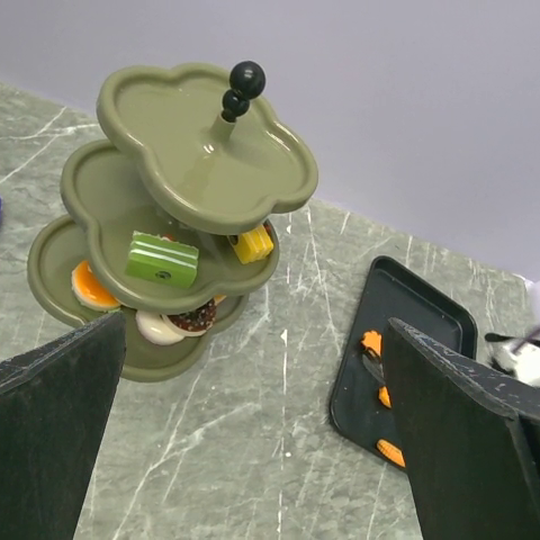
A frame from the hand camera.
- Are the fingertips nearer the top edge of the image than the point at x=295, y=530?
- Yes.
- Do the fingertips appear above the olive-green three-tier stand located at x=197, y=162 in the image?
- No.
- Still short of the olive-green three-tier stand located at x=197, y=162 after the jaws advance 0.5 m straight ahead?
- no
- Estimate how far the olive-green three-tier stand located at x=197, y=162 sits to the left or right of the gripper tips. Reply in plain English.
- Should be 0.059 m to the left.
